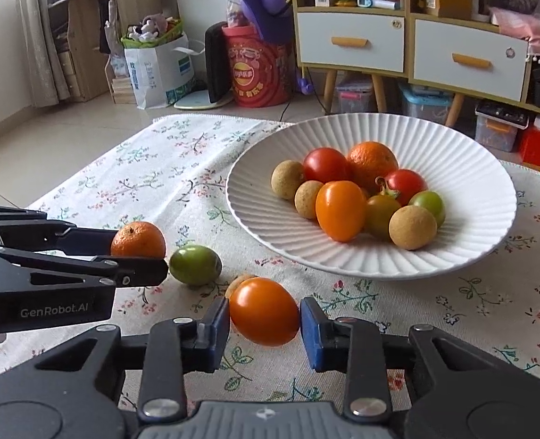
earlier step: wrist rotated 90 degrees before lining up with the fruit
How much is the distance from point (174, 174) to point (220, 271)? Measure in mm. Roughly 166 mm
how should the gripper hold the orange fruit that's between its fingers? gently, without squashing it
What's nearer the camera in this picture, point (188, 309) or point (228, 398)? Point (228, 398)
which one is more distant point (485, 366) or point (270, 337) Point (270, 337)
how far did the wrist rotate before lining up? 90 degrees
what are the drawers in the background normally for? storing things
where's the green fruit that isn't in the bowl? it's on the flowery tablecloth, next to the black gripper on the left.
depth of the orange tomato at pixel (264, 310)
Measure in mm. Roughly 135 mm
